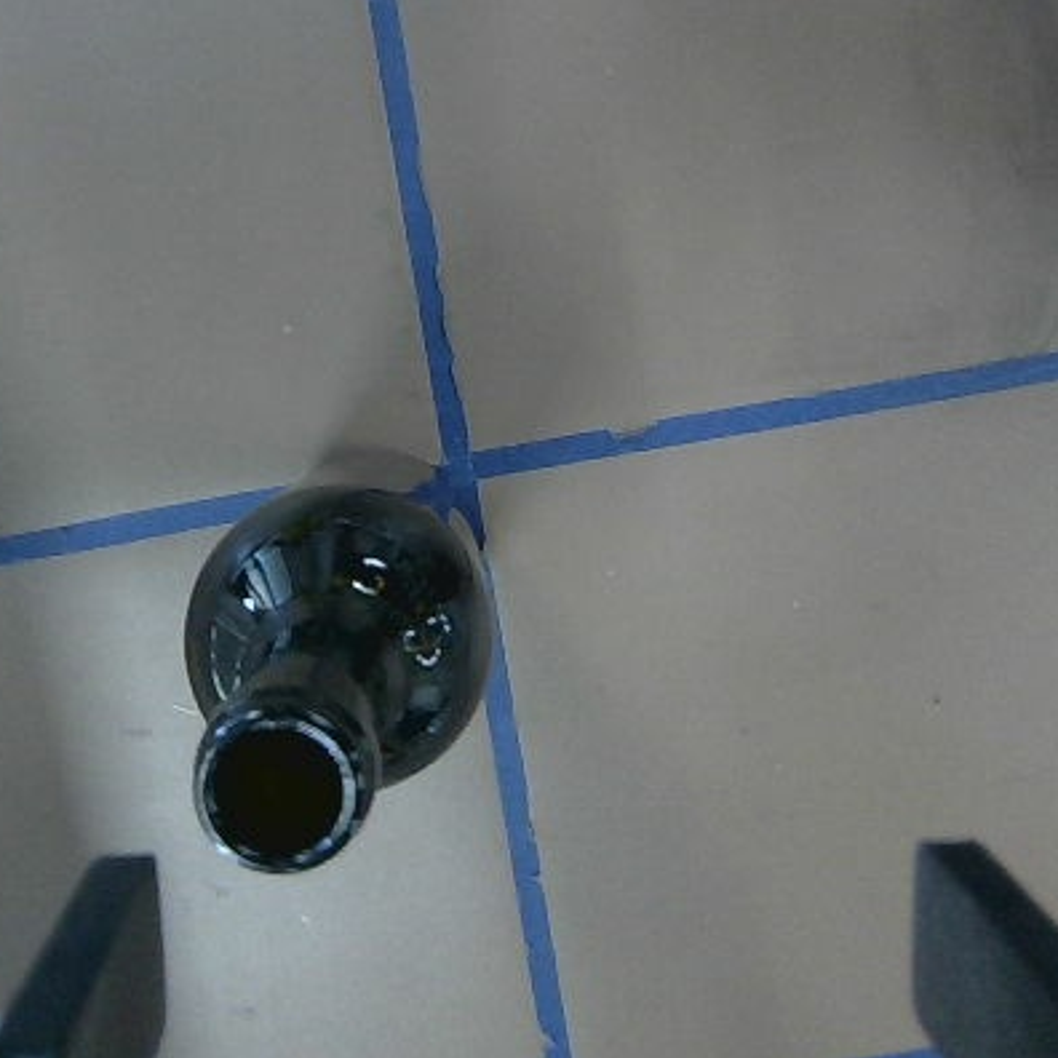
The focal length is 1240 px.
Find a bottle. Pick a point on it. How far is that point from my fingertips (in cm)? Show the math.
Where the fingertips would meet: pixel (527, 869), depth ≈ 16.0 cm
Bottle: pixel (337, 610), depth ≈ 26.2 cm
Forward = object depth - fingertip depth = 26.2 - 16.0 = 10.2 cm
Right of the fingertips ≈ -3.2 cm
Down from the fingertips ≈ -1.8 cm
Distance = sqrt(forward^2 + right^2 + down^2) = sqrt(10.2^2 + (-3.2)^2 + (-1.8)^2) = 10.8 cm
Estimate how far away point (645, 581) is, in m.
0.441
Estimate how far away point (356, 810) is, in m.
0.193
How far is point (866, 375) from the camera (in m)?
0.435
